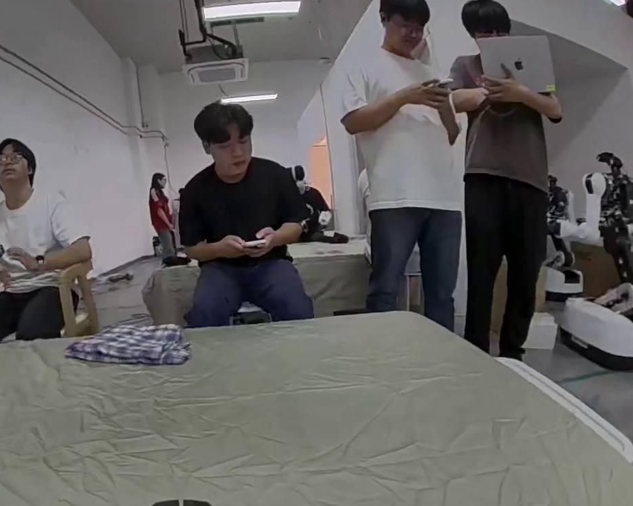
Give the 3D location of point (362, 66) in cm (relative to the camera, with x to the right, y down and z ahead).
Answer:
(23.7, -77.1, 154.8)

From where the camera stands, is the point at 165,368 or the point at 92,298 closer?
the point at 165,368

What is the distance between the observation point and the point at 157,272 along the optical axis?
257.3cm

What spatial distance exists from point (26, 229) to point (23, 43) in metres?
4.619

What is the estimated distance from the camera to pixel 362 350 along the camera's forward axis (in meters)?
0.872

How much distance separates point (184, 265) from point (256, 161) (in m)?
1.433

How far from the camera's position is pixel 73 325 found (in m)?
1.223

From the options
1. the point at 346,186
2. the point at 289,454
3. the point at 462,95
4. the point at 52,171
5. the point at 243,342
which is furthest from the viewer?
the point at 346,186

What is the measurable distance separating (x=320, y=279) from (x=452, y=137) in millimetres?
1458

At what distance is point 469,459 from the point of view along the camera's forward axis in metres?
0.450

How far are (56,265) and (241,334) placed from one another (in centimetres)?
87.4

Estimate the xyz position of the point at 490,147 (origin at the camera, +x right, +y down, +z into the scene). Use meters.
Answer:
(0.767, -0.466, 1.590)

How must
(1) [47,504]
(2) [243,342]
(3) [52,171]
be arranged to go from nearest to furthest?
(1) [47,504] < (2) [243,342] < (3) [52,171]

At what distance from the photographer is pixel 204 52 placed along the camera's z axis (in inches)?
229.88

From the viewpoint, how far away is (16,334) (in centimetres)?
110.2

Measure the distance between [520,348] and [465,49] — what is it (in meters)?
2.120

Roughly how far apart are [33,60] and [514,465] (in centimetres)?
628.2

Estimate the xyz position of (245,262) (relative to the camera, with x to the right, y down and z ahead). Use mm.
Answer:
(-268, 35, 1474)

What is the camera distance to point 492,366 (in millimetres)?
761

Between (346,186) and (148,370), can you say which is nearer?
(148,370)

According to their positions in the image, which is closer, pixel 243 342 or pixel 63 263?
pixel 243 342

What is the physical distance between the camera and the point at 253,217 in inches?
57.37

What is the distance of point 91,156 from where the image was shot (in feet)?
19.853
